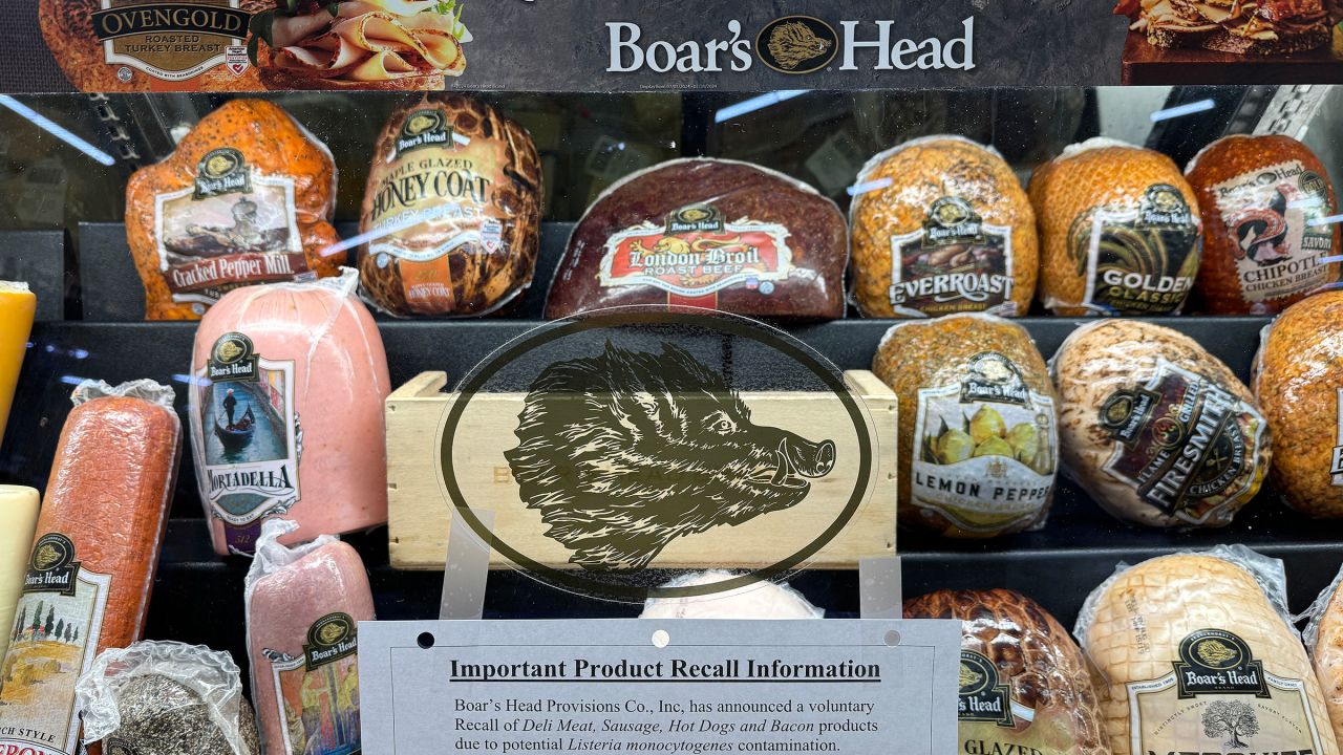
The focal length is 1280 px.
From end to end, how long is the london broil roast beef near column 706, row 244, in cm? 20.2 centimeters, roughly.
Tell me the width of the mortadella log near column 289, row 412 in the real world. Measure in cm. Probably around 13.1 centimeters.
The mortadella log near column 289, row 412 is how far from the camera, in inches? It's about 34.7 inches away.
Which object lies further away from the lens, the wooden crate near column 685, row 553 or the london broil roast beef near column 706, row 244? My answer is the london broil roast beef.
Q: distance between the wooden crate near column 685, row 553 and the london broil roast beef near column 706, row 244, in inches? That's roughly 9.4 inches.
